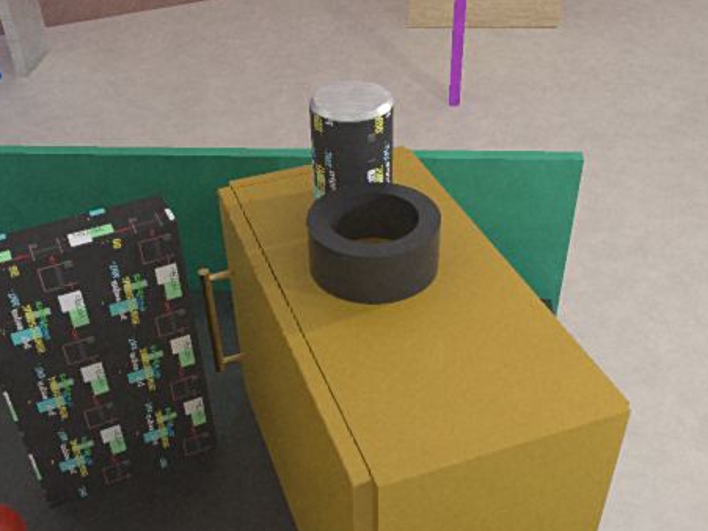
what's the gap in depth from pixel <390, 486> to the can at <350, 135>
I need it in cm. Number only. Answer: 18.0
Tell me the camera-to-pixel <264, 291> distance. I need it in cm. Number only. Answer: 69.2
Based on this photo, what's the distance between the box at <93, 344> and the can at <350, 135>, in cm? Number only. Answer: 31.1
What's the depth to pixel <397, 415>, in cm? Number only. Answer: 57.8
